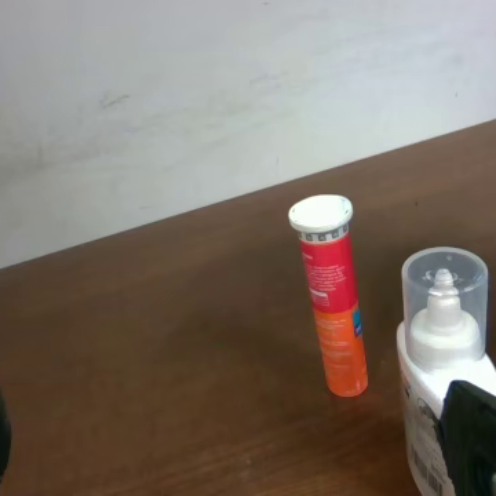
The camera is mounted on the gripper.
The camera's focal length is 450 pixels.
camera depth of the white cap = 9.5 inches.
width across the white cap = 1.3 inches.
